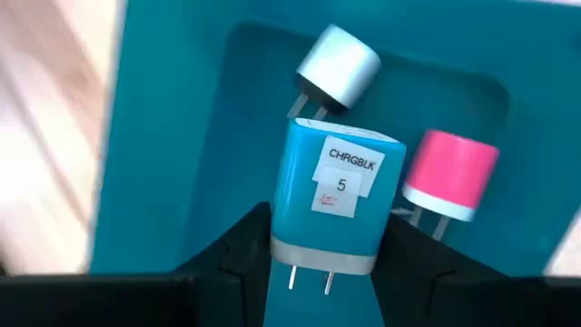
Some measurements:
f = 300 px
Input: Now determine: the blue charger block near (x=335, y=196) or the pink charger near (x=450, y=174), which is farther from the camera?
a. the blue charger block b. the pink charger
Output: b
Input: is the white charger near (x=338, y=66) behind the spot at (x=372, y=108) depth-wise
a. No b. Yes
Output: a
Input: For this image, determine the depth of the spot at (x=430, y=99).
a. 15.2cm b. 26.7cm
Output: a
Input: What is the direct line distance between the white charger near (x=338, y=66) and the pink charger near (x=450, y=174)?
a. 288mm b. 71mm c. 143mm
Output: b
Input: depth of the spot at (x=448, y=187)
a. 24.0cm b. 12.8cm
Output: b
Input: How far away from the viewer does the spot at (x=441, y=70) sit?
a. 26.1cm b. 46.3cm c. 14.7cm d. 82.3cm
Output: c
